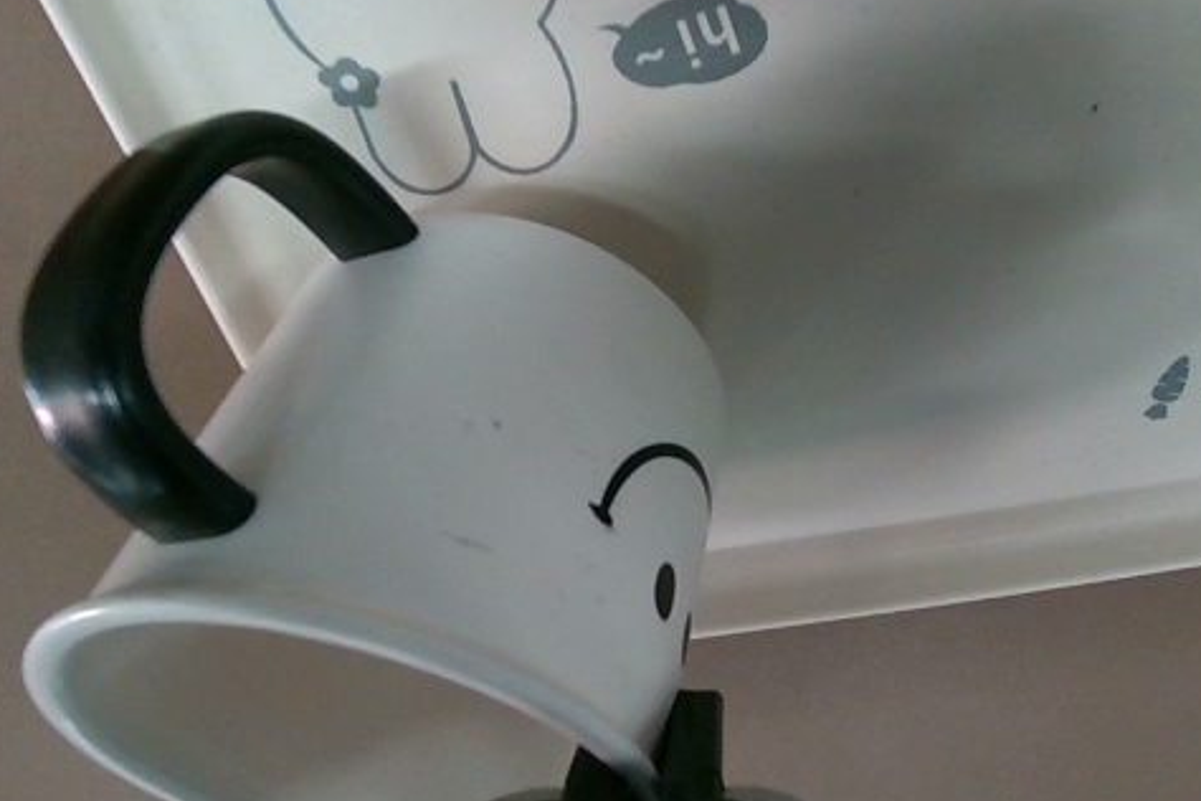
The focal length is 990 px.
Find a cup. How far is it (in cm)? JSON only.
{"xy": [411, 574], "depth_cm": 11.3}
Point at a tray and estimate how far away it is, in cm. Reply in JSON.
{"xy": [860, 49], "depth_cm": 17.7}
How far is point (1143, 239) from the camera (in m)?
0.20
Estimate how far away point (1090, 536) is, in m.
0.24
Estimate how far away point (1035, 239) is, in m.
0.20
